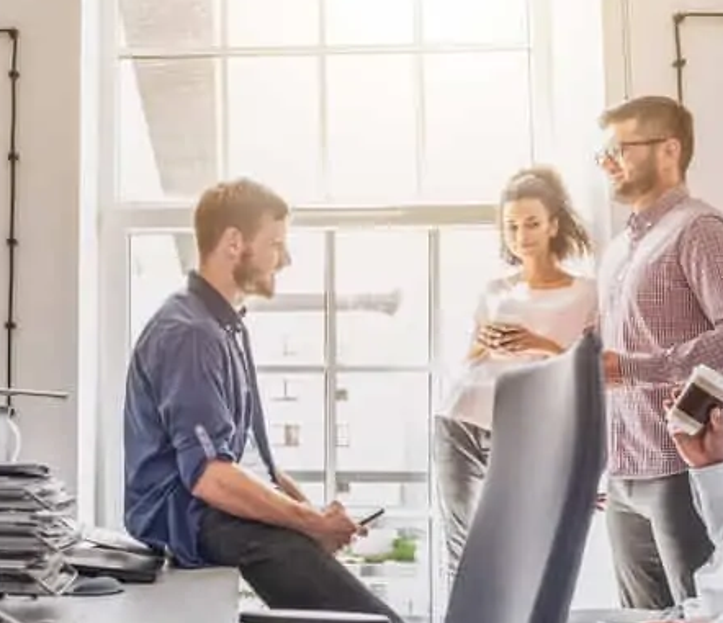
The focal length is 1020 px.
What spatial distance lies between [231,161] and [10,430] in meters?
1.06

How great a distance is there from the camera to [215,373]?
179 centimetres

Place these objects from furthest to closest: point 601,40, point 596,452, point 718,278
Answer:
point 601,40
point 718,278
point 596,452

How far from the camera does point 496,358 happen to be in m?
2.48

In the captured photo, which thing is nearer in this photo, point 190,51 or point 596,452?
point 596,452

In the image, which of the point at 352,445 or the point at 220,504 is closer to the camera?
the point at 220,504

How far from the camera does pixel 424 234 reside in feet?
9.63

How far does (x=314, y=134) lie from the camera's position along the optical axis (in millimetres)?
2999

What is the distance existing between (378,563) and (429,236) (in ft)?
3.09

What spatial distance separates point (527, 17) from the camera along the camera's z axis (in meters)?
3.06

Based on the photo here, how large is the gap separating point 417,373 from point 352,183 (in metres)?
0.58

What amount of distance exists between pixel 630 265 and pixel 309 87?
1201 millimetres

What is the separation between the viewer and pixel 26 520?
54.7 inches

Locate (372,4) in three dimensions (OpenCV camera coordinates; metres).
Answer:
(0.03, -0.90, 3.06)

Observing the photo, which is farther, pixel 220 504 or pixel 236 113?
pixel 236 113

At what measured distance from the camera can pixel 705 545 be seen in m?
2.00

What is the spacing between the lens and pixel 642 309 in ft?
7.23

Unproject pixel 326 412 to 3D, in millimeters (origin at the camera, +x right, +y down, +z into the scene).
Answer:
(-99, 288, 2866)

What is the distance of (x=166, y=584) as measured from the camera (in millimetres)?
1541

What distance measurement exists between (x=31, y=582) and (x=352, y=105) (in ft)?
6.45

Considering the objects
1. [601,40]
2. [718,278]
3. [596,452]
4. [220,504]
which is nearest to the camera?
[596,452]

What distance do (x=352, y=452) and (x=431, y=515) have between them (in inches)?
11.2

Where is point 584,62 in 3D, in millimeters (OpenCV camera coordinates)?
(614, -680, 2823)
